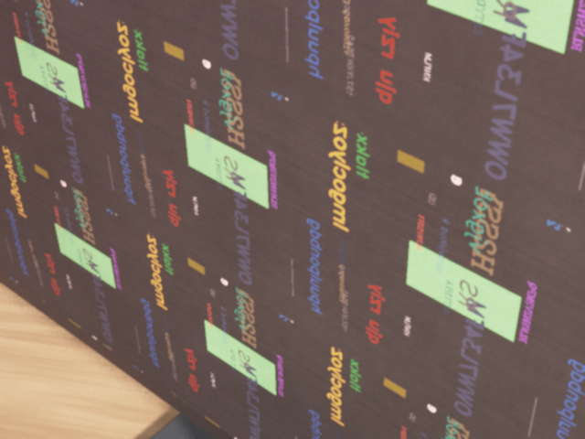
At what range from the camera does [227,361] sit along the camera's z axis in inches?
15.84

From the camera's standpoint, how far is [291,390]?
0.380 metres

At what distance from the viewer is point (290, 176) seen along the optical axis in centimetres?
31.5

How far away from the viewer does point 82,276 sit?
0.453 metres

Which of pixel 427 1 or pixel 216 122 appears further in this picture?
pixel 216 122

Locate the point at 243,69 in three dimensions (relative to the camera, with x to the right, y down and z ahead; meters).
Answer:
(-0.015, -0.045, 0.304)

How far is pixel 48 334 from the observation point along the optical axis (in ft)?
2.035

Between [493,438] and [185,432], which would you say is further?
[185,432]

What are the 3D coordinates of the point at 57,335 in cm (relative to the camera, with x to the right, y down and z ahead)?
(-14.3, 7.0, 62.0)

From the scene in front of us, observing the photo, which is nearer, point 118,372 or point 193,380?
point 193,380

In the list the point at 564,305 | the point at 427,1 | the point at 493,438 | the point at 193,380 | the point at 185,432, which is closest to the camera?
the point at 427,1

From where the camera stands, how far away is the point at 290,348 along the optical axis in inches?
14.40

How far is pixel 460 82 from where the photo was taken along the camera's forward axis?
0.820 feet

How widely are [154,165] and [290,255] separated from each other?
6.5cm

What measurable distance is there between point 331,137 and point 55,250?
8.14 inches

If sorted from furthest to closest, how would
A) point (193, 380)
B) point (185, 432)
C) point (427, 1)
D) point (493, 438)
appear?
point (185, 432)
point (193, 380)
point (493, 438)
point (427, 1)

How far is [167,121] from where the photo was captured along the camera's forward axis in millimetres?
345

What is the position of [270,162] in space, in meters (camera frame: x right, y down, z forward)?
(-0.007, -0.018, 0.318)

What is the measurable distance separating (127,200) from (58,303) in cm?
11.7

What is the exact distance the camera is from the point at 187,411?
451mm

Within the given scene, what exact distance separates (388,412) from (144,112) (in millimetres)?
131

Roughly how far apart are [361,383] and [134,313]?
12.9cm
